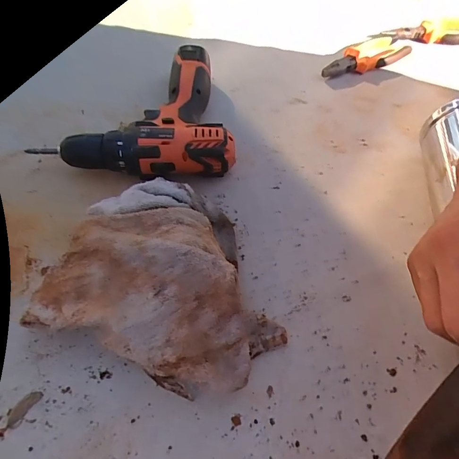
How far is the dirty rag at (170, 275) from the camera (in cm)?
32.0
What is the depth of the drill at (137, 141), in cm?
43.4
